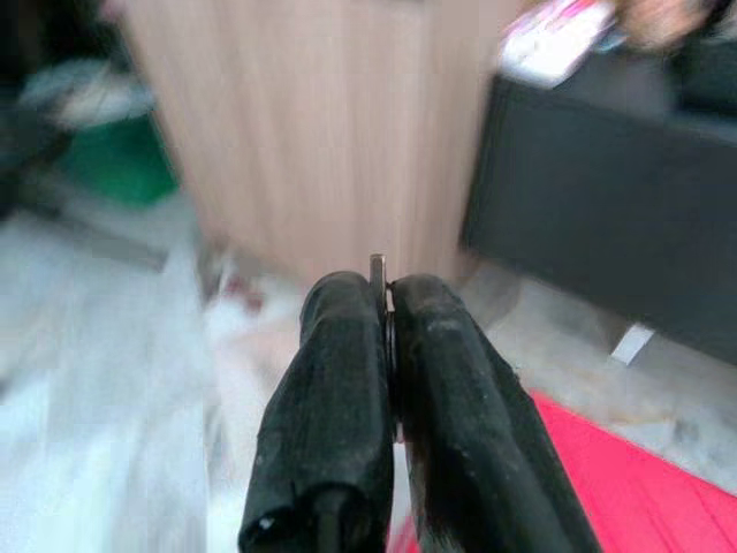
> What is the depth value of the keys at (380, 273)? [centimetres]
9.8
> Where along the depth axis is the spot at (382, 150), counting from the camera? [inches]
24.0
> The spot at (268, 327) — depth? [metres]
1.027
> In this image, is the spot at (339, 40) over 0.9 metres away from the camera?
nope
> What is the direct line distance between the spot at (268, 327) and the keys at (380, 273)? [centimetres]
96.2
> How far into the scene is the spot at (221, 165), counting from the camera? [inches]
34.3
